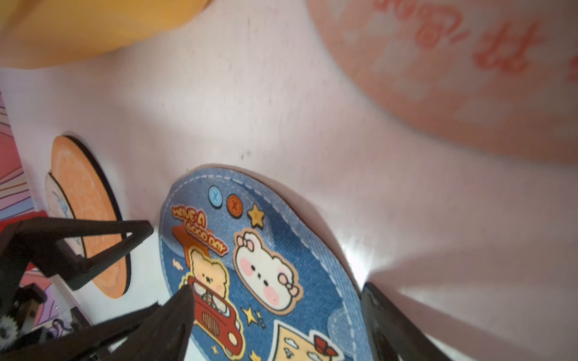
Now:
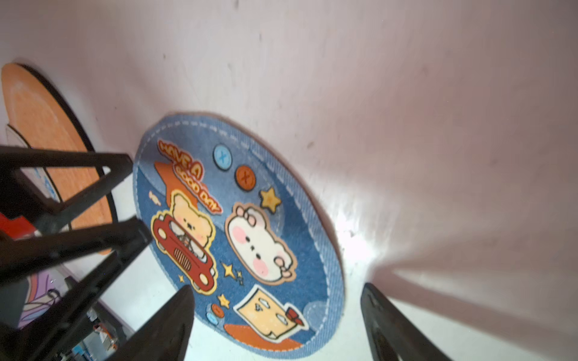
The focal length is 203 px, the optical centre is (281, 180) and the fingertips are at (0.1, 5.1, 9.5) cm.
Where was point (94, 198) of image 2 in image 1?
[116, 258]
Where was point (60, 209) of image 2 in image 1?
[88, 266]
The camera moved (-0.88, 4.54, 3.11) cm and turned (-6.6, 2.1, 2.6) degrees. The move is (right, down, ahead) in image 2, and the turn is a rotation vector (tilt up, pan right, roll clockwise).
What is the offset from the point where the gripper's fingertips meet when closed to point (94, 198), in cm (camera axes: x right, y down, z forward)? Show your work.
Same point in image 1: (116, 258)
Lens distortion: small, but non-square pixels can throw off triangulation
Depth by eye ~ 16.7 cm
Right of the camera = (x - centre x) * depth / focal length = (94 - 281) * 16.7 / 203 = -15.4 cm
Down from the camera = (y - centre y) * depth / focal length = (198 - 180) * 16.7 / 203 = 1.5 cm
Offset = (right, down, depth) - fingertips = (-15.4, 1.5, 16.7) - (0.1, 5.1, 9.5) = (-15.5, -3.6, 7.2) cm
Between the fingers? no
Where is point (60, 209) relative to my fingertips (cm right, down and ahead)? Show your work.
Same point in image 1: (88, 266)
Lens distortion: small, but non-square pixels can throw off triangulation
Depth by eye ~ 15.6 cm
Right of the camera = (x - centre x) * depth / focal length = (60 - 281) * 15.6 / 203 = -17.0 cm
Down from the camera = (y - centre y) * depth / focal length = (209 - 180) * 15.6 / 203 = 2.2 cm
Offset = (right, down, depth) - fingertips = (-17.0, 2.2, 15.6) - (0.1, 5.1, 9.5) = (-17.1, -2.9, 6.1) cm
Between the fingers? no
